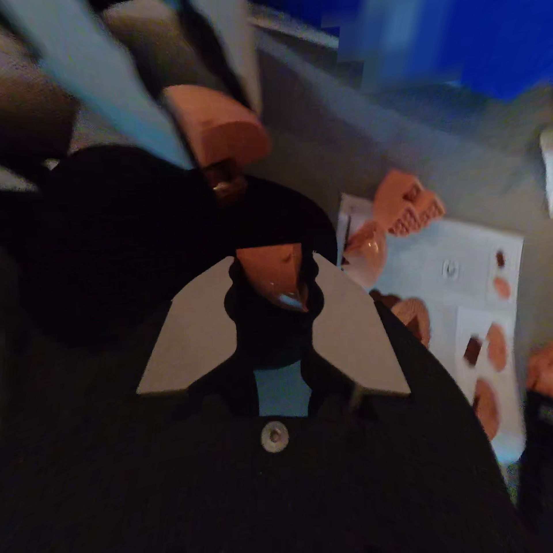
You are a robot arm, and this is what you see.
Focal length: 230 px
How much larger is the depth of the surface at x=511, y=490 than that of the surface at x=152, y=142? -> 93 millimeters.
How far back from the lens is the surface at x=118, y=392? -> 61 millimeters.
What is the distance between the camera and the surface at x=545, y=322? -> 213 millimeters.
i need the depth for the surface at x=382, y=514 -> 40 millimeters.
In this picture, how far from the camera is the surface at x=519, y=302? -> 209 millimeters.
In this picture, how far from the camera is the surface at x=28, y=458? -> 134 millimeters.
